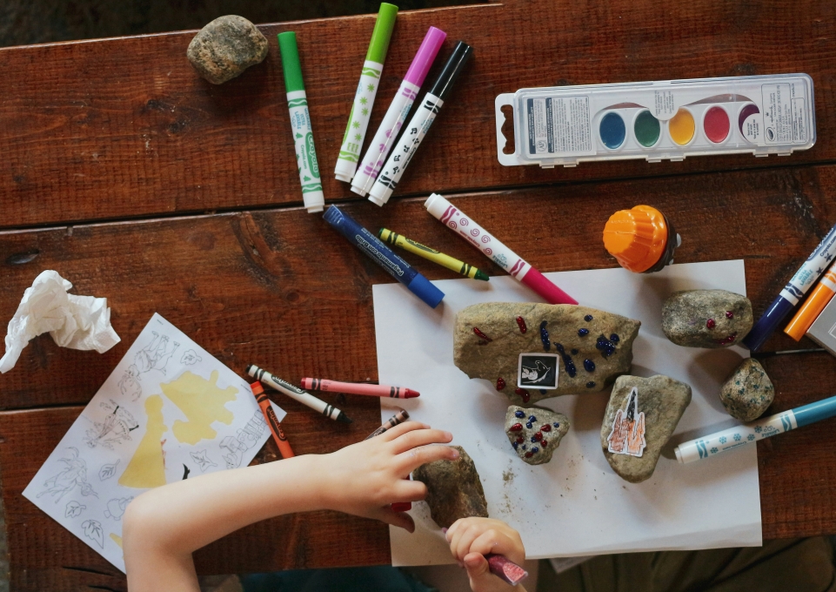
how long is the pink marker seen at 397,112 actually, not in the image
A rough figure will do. approximately 14 cm
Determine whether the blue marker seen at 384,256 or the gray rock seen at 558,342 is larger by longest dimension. the gray rock
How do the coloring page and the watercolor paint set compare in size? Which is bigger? the watercolor paint set
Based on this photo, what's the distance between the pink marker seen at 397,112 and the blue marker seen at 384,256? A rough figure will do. approximately 11 cm
